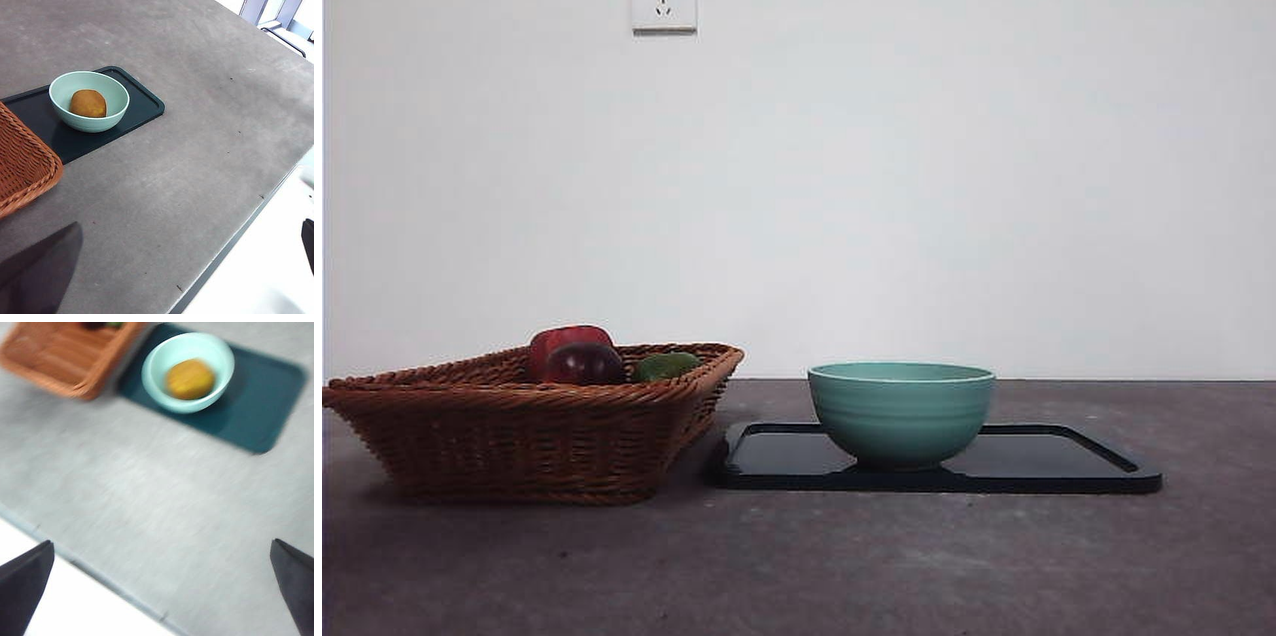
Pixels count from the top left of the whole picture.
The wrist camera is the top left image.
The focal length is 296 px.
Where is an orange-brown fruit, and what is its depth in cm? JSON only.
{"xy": [88, 103], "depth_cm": 47.4}
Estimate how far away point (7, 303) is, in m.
0.080
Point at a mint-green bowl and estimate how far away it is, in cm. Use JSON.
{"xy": [110, 118], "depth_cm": 46.5}
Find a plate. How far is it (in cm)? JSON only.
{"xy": [143, 104], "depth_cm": 58.6}
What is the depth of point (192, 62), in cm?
76.0
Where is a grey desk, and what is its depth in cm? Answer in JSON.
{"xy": [195, 164], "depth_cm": 52.5}
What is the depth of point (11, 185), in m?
0.391
